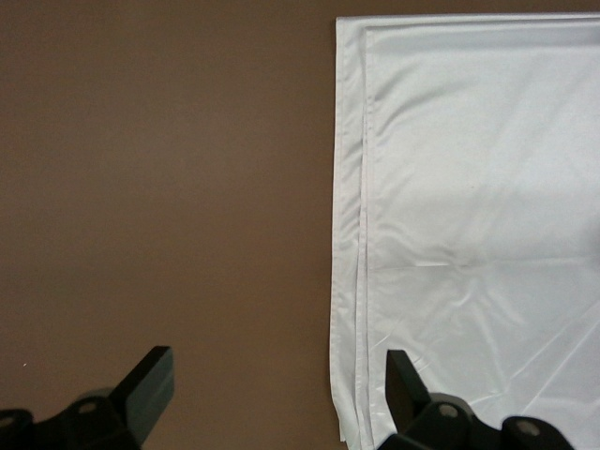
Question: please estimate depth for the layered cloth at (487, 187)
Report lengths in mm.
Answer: 551 mm

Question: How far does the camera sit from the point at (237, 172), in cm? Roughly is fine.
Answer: 55 cm

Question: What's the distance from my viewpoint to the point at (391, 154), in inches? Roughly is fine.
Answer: 21 in

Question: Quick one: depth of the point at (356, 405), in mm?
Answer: 605 mm

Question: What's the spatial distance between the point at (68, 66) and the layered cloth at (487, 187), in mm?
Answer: 652 mm

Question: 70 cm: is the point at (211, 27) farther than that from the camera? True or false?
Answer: false

